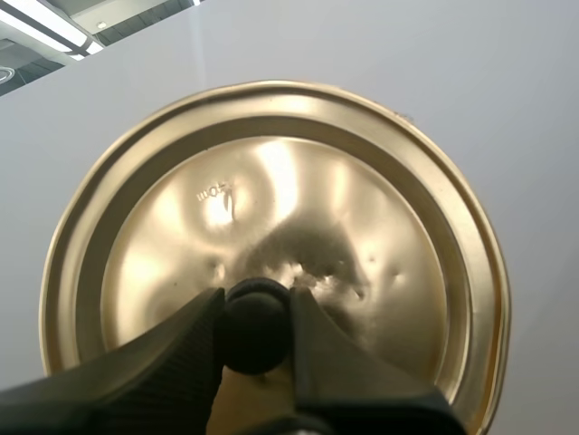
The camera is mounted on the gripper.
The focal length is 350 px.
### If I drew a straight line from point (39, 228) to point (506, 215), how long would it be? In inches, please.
21.9 in

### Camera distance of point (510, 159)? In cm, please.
39.7 cm

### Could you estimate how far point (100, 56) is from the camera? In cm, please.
44.4 cm

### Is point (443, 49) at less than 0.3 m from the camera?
No

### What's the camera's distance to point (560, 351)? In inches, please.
18.2 in

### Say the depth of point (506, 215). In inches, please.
16.0 in

